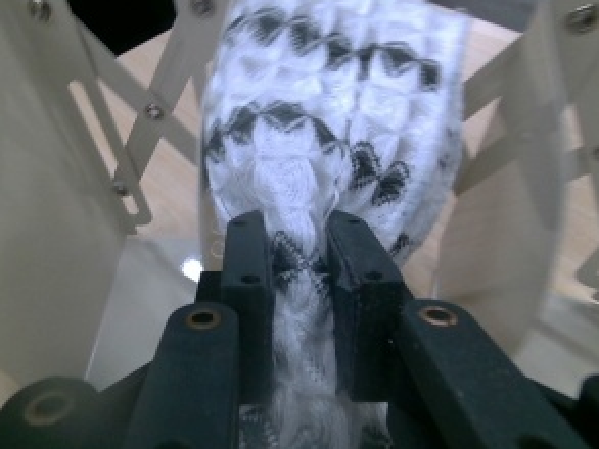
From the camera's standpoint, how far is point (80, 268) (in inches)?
8.60

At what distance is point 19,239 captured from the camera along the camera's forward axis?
169mm

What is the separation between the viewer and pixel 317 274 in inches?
3.51

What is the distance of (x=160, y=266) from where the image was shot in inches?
10.32

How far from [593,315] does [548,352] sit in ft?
0.11

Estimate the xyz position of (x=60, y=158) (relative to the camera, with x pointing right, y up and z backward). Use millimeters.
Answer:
(-112, 31, -197)

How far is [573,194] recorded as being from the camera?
0.29 m

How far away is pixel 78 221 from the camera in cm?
21.6

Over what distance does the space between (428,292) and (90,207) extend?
0.621 feet

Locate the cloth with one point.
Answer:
[332, 121]

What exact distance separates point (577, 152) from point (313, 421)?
0.16m

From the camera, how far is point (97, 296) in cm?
23.5

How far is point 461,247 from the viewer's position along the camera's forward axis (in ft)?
0.71

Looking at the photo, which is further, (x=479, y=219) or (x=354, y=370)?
(x=479, y=219)

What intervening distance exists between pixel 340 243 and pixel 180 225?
21.3 cm

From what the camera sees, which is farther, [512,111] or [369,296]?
[512,111]

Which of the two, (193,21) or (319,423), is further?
(193,21)

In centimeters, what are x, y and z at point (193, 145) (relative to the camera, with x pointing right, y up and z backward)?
(-5.3, 3.9, -21.5)
